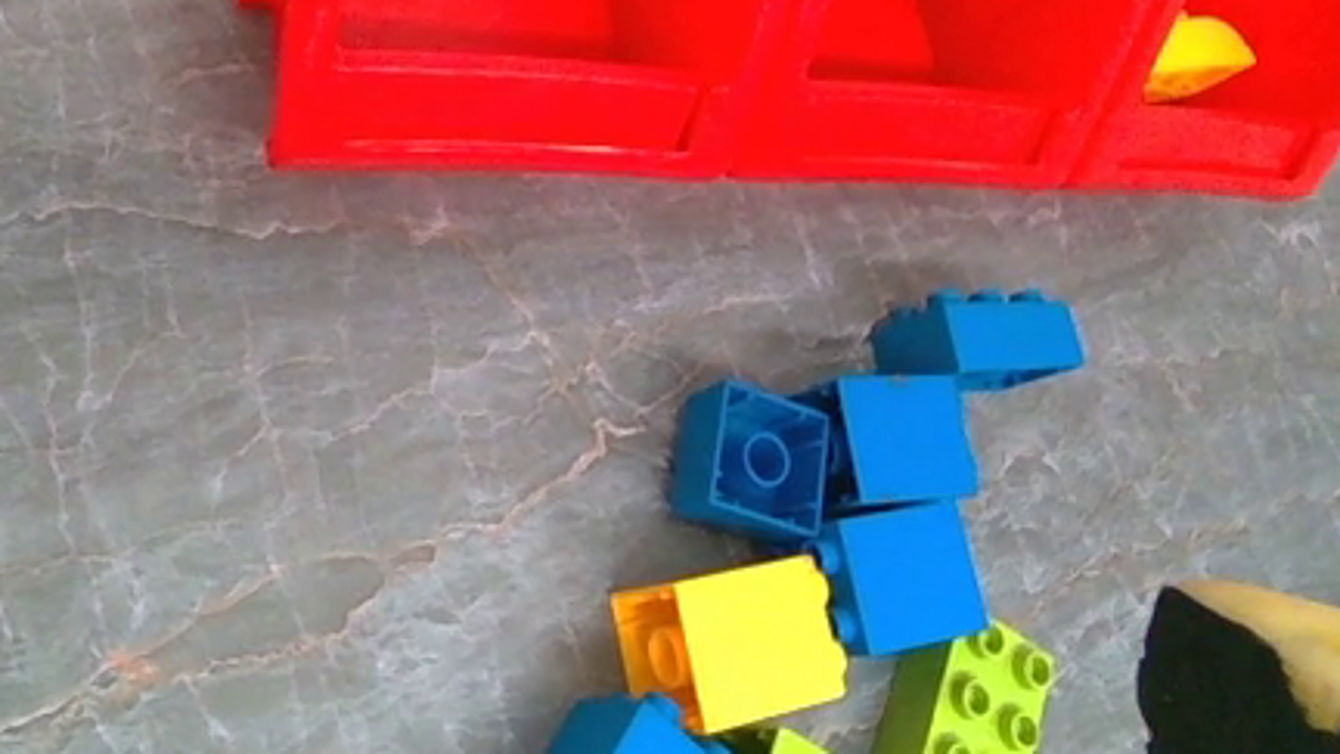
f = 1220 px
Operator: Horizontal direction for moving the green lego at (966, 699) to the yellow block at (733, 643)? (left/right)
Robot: left
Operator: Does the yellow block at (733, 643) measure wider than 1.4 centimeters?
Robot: yes
